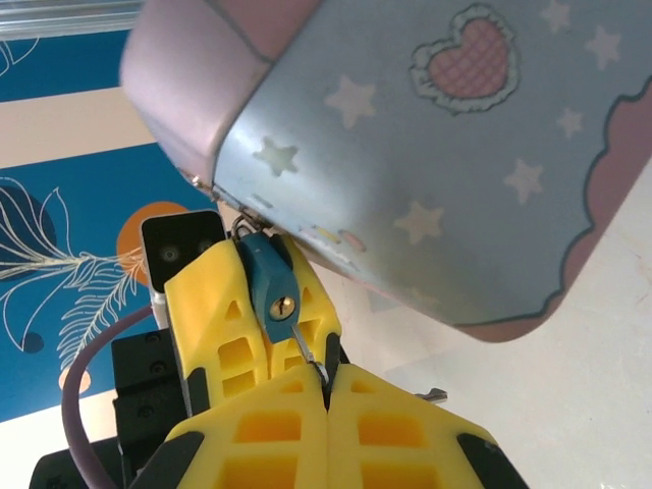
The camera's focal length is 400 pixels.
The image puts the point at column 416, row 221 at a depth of six centimetres.
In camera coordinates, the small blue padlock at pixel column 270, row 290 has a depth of eleven centimetres.
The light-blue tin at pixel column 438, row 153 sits six centimetres from the camera.
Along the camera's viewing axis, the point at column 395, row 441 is seven centimetres out.
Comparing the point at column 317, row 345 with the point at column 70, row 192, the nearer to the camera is the point at column 317, row 345.
